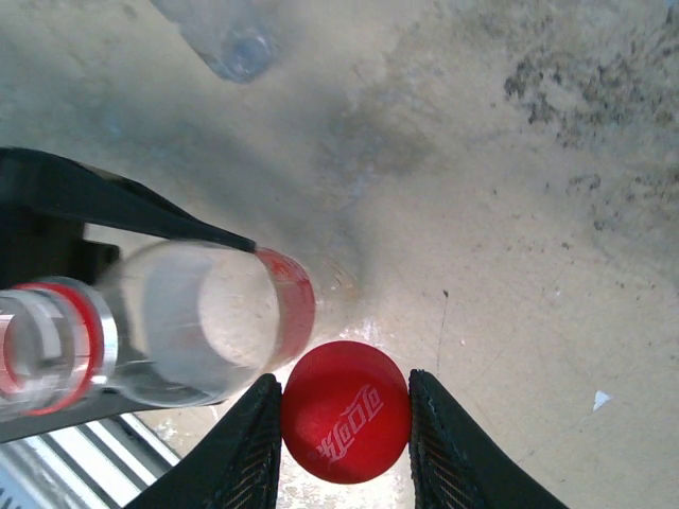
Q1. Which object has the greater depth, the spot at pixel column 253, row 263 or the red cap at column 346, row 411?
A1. spot at pixel column 253, row 263

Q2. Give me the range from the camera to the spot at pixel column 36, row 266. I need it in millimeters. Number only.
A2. 159

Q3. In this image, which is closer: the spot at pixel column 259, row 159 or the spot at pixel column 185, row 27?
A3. spot at pixel column 185, row 27

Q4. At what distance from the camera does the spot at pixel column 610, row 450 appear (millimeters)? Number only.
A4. 279

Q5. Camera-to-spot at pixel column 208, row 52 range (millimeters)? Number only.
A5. 293

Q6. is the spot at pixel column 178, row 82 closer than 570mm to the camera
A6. Yes

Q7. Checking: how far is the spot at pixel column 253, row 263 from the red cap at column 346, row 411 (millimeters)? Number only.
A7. 83

